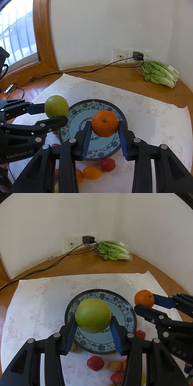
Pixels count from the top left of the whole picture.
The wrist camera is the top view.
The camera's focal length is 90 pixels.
camera range to the orange near x=104, y=123 - 10.0cm
the spot at pixel x=113, y=52 camera distance - 48.0cm
nearer item, the spot at pixel x=58, y=147 vs the spot at pixel x=59, y=65 - The spot at pixel x=58, y=147
sensor-to-spot at pixel x=129, y=49 distance - 47.1cm
depth reading for the spot at pixel x=112, y=30 - 39.5cm
viewer distance to the spot at pixel x=128, y=128 - 21.7cm
the spot at pixel x=154, y=98 distance from viewpoint - 29.6cm
